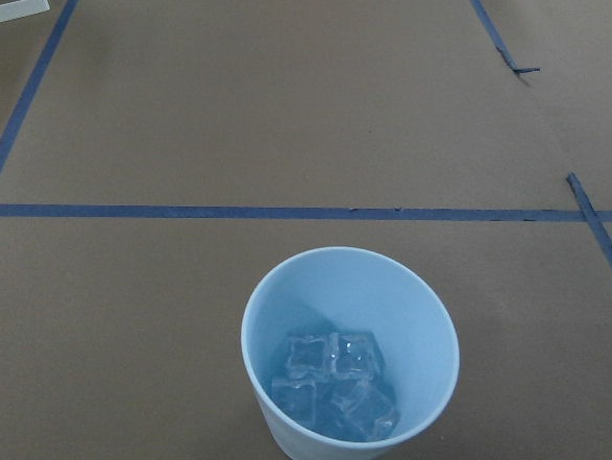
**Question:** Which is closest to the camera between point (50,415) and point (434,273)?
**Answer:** Point (50,415)

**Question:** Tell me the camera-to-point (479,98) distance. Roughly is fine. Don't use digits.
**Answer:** Forty-one centimetres

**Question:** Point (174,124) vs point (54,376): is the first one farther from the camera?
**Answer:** Yes

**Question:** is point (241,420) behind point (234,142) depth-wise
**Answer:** No

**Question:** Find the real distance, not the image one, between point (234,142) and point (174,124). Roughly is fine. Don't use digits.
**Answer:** Five centimetres

